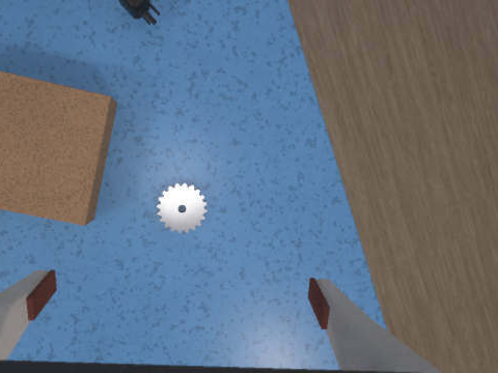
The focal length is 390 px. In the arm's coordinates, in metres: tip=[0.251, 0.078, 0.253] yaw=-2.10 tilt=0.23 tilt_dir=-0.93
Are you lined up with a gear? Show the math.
Gear: pixel (182, 217)
Where the gripper would land: (178, 207)
Gap right in the image ~ 0.003 m
Gap up in the image ~ -0.010 m
Image right, in the arm's axes = (cos(yaw), sin(yaw)) = (cos(-2.10), sin(-2.10)) = (-0.505, -0.863)
Image up, in the arm's axes = (-sin(yaw), cos(yaw)) = (0.863, -0.505)
Move = gap right * image right + gap up * image up = 0.003 * (-0.505, -0.863) + (-0.010) * (0.863, -0.505) = (-0.010, 0.002) m
Goal = tip + move = (0.251, 0.078) + (-0.010, 0.002) = (0.241, 0.080) m
Length of the move = sqrt((-0.010)**2 + 0.002**2) = 0.010 m
Lined up (within 0.02 m)? 0.010 < 0.02, so yes
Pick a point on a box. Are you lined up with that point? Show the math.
Box: pixel (23, 145)
Where the gripper would land: (178, 207)
Gap right in the image ~ -0.143 m
Gap up in the image ~ 0.058 m
Image right, in the arm's axes = (cos(yaw), sin(yaw)) = (cos(-2.10), sin(-2.10)) = (-0.505, -0.863)
Image up, in the arm's axes = (-sin(yaw), cos(yaw)) = (0.863, -0.505)
Move = gap right * image right + gap up * image up = -0.143 * (-0.505, -0.863) + 0.058 * (0.863, -0.505) = (0.122, 0.094) m
Goal = tip + move = (0.251, 0.078) + (0.122, 0.094) = (0.373, 0.172) m
Length of the move = sqrt(0.122**2 + 0.094**2) = 0.154 m
Lined up (within 0.02 m)? 0.154 >= 0.02, so no
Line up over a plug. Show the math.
Plug: pixel (139, 9)
Where the gripper would land: (178, 207)
Gap right in the image ~ -0.043 m
Gap up in the image ~ 0.193 m
Image right, in the arm's axes = (cos(yaw), sin(yaw)) = (cos(-2.10), sin(-2.10)) = (-0.505, -0.863)
Image up, in the arm's axes = (-sin(yaw), cos(yaw)) = (0.863, -0.505)
Move = gap right * image right + gap up * image up = -0.043 * (-0.505, -0.863) + 0.193 * (0.863, -0.505) = (0.188, -0.060) m
Goal = tip + move = (0.251, 0.078) + (0.188, -0.060) = (0.439, 0.018) m
Length of the move = sqrt(0.188**2 + (-0.060)**2) = 0.197 m
Lined up before moving (within 0.02 m)? 0.197 >= 0.02, so no
